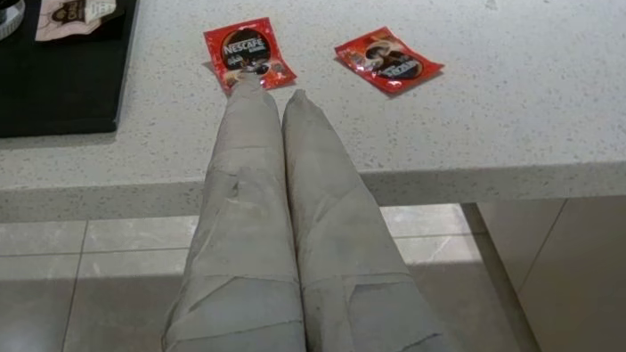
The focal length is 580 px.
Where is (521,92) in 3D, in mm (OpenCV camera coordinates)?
(173, -71, 507)

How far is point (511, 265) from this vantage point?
52.06 inches

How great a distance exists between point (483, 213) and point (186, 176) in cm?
116.5

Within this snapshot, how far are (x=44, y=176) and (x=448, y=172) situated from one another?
11.81 inches

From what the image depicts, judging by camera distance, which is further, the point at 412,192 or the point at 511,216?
the point at 511,216

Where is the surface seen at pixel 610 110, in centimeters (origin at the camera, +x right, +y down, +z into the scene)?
(23.9, -5.4, 49.9)

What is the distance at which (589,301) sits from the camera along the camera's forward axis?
105.4cm

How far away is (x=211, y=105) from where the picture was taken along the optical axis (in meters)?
0.474

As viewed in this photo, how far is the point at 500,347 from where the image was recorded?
4.289ft

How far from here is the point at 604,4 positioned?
2.027ft

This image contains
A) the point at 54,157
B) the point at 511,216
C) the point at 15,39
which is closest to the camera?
the point at 54,157

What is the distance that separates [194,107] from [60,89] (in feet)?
0.406

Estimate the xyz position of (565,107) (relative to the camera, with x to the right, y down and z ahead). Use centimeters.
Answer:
(20.3, -5.7, 49.7)

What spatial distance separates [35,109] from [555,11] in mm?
510

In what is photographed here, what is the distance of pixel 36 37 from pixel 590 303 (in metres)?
0.969

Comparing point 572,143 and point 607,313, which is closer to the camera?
point 572,143

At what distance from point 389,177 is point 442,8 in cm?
25.0

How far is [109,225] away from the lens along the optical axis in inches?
56.42

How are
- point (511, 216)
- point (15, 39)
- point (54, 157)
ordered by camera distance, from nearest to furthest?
point (54, 157) → point (15, 39) → point (511, 216)

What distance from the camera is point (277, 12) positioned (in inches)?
22.99

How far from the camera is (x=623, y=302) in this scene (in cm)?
97.1

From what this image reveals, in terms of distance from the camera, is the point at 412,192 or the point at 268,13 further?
the point at 268,13

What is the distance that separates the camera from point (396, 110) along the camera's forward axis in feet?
1.576
